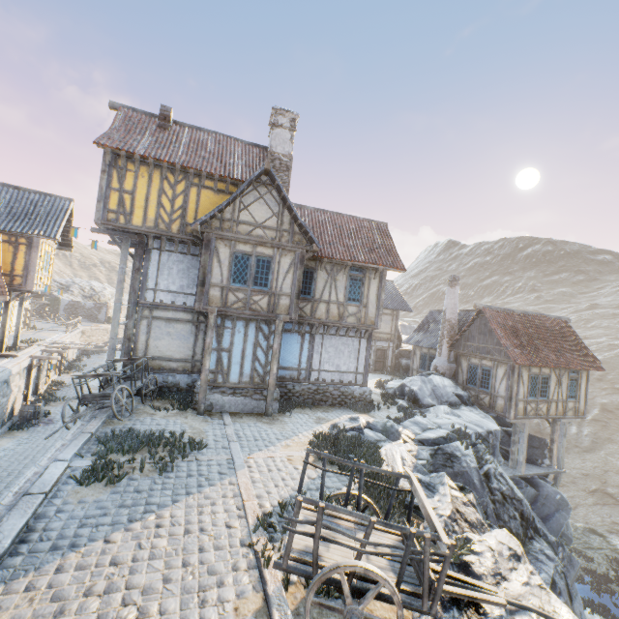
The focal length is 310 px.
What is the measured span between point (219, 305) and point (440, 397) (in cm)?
1267

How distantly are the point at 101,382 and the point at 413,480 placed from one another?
37.8 ft

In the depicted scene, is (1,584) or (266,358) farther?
(266,358)

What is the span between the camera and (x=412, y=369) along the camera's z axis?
2492 cm

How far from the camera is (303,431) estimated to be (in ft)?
36.9

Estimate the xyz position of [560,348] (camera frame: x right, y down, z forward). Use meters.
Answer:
(14.90, 2.33, 18.38)

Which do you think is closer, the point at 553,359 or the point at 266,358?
the point at 266,358

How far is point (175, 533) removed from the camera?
18.2ft

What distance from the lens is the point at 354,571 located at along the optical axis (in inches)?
151

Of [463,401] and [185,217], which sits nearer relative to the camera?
[185,217]

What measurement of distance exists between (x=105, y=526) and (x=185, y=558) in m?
1.70

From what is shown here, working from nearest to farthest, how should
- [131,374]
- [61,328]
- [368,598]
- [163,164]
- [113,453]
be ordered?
[368,598]
[113,453]
[131,374]
[163,164]
[61,328]

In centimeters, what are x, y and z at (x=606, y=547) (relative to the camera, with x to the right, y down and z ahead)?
(2051, 1644, 2134)

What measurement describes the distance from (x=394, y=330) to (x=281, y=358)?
53.1 ft

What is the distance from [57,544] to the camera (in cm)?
503

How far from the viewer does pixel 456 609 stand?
432 cm

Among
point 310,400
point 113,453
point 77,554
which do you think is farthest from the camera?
point 310,400

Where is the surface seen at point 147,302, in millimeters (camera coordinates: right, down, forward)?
(-7058, -316, 13484)

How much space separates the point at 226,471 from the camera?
311 inches

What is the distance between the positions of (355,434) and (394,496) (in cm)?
483

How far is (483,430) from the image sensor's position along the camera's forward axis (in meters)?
13.2

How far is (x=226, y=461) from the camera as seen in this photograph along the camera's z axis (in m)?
8.39

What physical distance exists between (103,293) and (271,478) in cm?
5906
